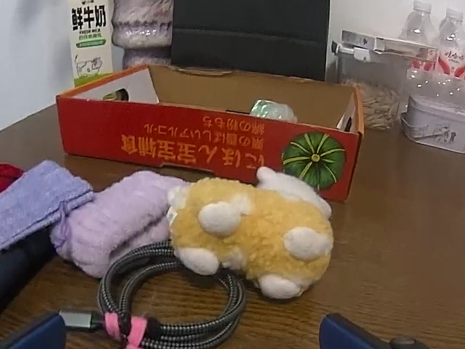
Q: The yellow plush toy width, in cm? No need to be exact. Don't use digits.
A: Ten centimetres
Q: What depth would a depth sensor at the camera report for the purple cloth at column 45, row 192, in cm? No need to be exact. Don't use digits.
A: Twenty-seven centimetres
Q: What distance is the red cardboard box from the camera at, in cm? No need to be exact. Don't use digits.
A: Thirty-seven centimetres
